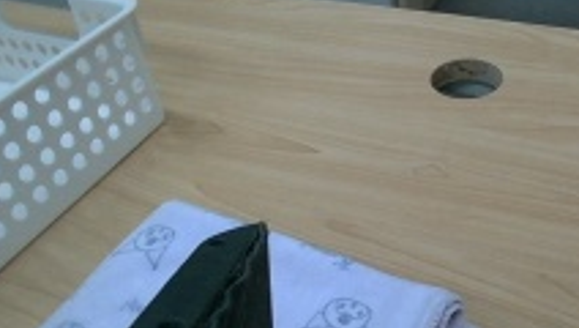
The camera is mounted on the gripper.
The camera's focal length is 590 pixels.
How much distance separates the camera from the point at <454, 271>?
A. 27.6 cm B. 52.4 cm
A.

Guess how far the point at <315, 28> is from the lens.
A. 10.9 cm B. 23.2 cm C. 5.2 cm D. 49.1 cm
D.

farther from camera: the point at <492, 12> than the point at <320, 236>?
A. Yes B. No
A.

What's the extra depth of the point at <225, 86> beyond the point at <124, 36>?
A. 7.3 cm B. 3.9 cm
A.

